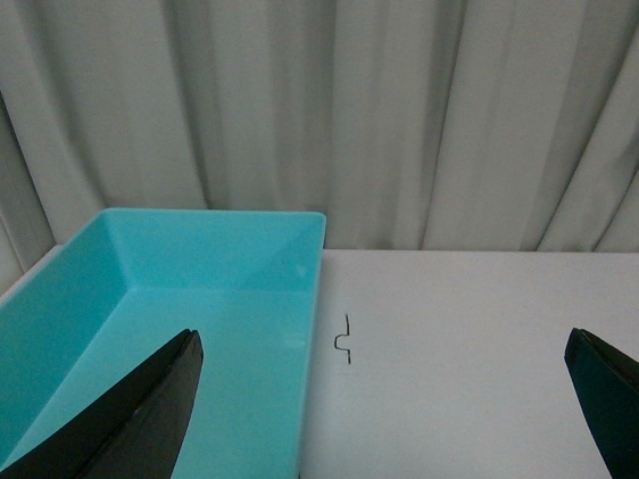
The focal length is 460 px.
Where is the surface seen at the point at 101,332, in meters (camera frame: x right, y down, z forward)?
(-0.222, 0.095, 0.470)

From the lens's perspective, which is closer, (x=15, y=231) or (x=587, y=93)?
(x=587, y=93)

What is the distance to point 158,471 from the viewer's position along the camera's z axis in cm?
8.4

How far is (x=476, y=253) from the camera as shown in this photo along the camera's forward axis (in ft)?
1.951

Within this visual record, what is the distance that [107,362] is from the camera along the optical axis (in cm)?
43.5

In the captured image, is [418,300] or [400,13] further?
[418,300]

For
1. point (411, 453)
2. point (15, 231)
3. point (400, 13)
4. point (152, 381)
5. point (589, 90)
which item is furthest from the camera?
point (15, 231)

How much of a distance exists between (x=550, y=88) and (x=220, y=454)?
1.477ft

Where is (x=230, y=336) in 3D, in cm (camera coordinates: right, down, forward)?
(-8.9, 9.7, 46.1)

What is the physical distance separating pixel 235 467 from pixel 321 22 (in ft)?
1.248

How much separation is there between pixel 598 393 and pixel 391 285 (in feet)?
1.494

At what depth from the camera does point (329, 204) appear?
0.510 meters

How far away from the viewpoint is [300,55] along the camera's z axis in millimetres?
426

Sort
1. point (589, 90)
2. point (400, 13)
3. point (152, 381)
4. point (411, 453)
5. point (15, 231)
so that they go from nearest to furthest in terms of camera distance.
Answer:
point (152, 381) < point (411, 453) < point (400, 13) < point (589, 90) < point (15, 231)

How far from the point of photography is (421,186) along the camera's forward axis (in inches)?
19.54

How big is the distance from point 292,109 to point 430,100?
136 millimetres

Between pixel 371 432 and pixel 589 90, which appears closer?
pixel 371 432

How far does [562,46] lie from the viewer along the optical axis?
420 millimetres

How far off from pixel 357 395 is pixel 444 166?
24.7 cm

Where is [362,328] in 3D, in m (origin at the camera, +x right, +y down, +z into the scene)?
(0.045, 0.093, 0.475)

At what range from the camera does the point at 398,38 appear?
0.413 metres

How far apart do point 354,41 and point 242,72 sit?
10.7cm

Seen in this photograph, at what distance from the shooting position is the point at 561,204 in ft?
1.714
